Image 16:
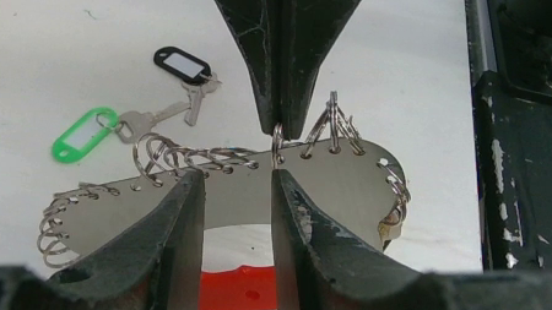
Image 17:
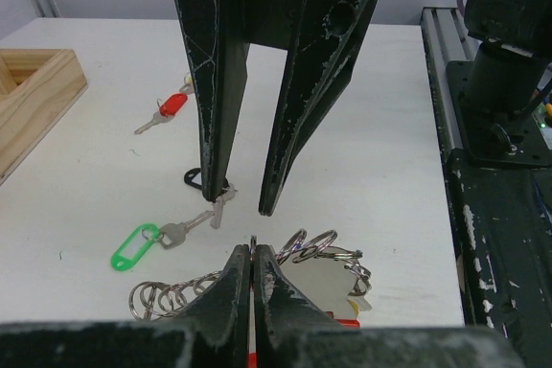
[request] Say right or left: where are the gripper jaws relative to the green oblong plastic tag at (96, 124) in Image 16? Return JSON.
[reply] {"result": "right"}
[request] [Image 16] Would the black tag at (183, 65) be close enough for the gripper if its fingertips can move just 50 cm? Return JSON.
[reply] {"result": true}
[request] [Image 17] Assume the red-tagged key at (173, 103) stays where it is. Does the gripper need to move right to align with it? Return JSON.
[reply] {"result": false}
